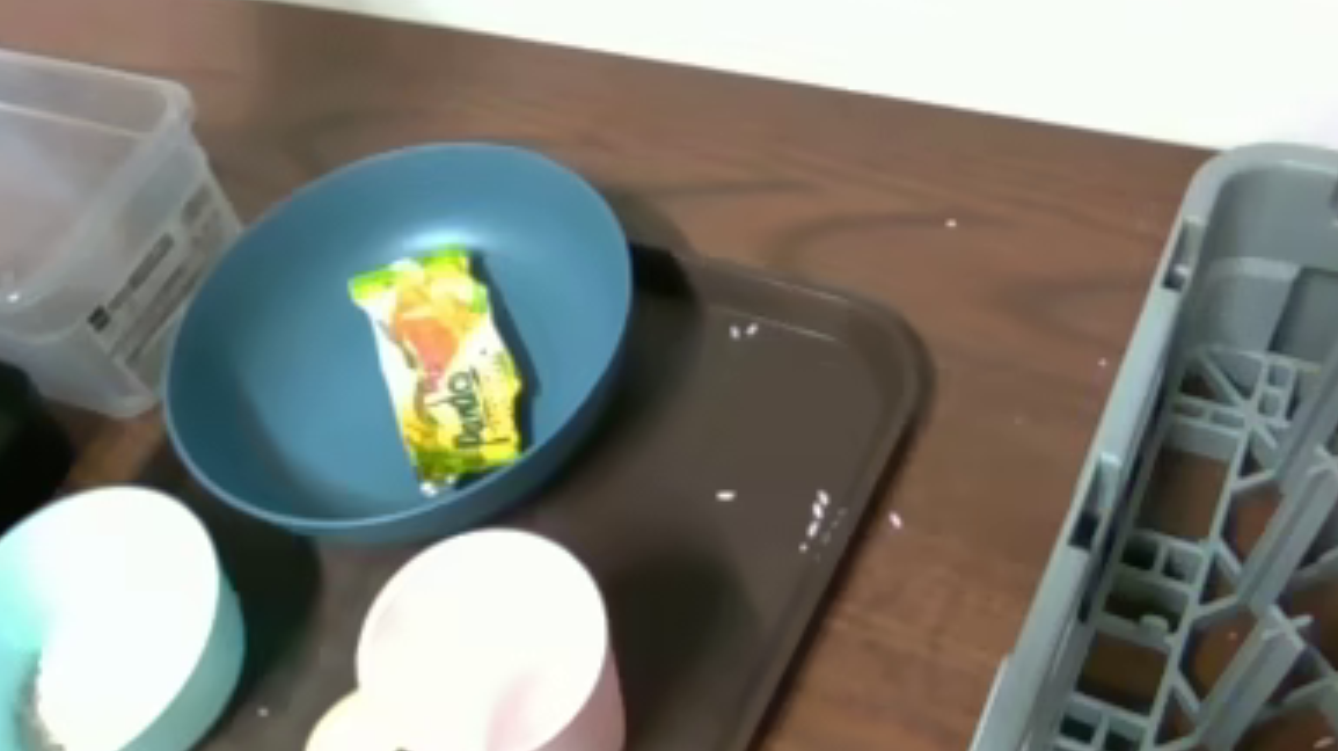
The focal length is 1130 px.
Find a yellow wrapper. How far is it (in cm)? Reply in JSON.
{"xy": [443, 356], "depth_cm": 46.0}
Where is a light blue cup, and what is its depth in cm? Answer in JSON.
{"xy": [112, 554], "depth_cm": 46.0}
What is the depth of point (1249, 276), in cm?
38.5
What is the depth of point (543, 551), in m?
0.348
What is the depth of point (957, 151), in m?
0.514
